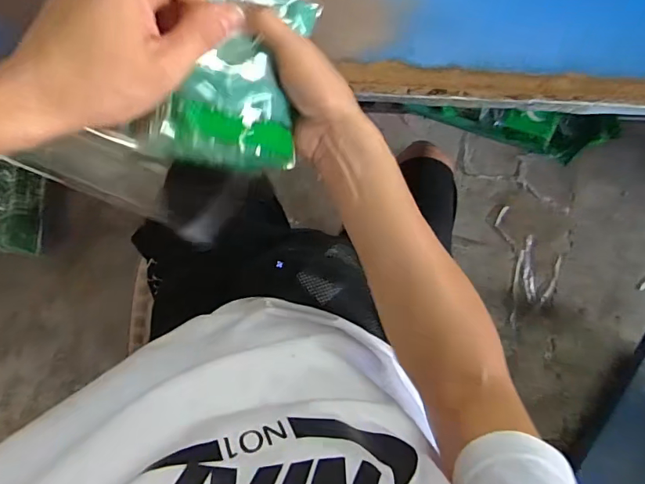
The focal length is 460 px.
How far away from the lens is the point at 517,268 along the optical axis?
47.49 inches

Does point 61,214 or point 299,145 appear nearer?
point 299,145

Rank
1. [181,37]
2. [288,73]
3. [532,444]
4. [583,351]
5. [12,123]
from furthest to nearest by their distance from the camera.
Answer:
[583,351] → [288,73] → [532,444] → [181,37] → [12,123]

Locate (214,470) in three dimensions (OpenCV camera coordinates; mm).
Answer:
(-66, 142, 287)

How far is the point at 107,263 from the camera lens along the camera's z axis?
1.10 meters

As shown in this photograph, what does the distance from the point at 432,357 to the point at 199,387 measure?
0.629 ft

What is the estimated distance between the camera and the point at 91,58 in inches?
9.55

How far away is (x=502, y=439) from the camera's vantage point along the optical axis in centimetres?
30.2

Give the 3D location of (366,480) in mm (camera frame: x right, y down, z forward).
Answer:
(27, 142, 271)

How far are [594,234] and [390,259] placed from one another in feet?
3.69

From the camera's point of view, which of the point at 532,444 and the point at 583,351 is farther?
the point at 583,351

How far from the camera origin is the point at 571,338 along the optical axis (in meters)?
1.34

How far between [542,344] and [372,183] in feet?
3.53

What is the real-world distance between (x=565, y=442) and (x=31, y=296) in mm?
1408

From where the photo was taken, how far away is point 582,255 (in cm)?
126.3

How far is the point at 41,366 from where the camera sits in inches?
44.80

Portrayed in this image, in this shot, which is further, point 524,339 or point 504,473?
point 524,339

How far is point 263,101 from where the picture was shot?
0.35m

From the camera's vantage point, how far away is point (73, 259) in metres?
1.11

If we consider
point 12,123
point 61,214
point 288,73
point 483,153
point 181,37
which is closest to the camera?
point 12,123

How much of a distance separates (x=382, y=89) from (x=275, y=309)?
0.852 ft

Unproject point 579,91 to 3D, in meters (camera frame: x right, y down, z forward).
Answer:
(0.269, -0.158, 0.465)

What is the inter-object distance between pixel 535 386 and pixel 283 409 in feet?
3.78
